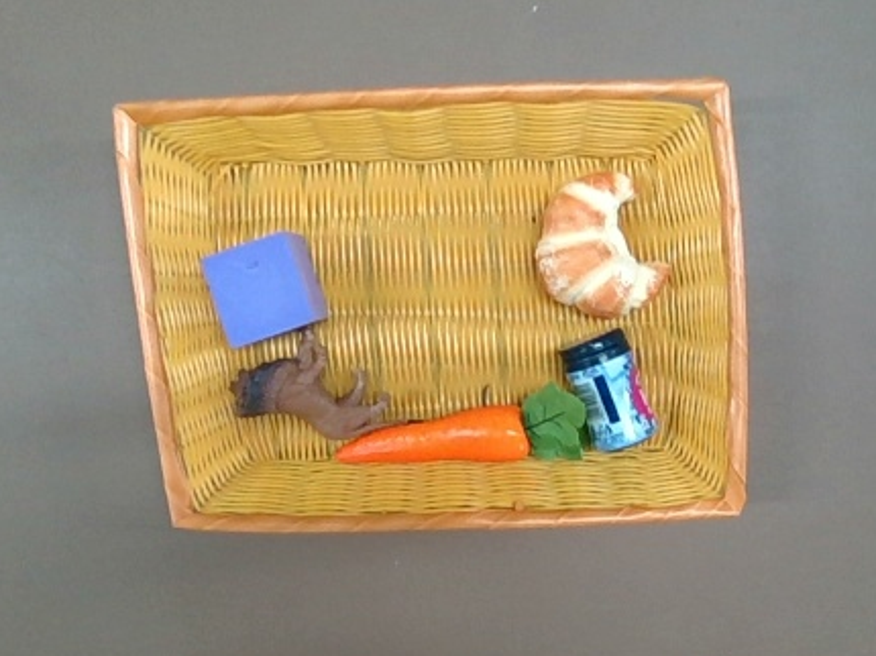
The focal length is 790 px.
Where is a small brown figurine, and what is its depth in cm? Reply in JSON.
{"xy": [288, 384], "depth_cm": 54.7}
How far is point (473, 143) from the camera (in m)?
0.54
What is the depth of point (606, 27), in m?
0.55
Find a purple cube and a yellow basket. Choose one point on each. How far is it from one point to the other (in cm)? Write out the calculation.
Purple cube: at (265, 288), depth ≈ 50.6 cm
Yellow basket: at (414, 190), depth ≈ 55.7 cm
Difference in the image plane ≈ 11.7 cm
Depth difference = 55.7 - 50.6 = 5.1 cm
Total distance = √(difference in the image plane² + depth difference²) = √(11.7² + 5.1²) = 12.8 cm
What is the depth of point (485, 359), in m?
0.57
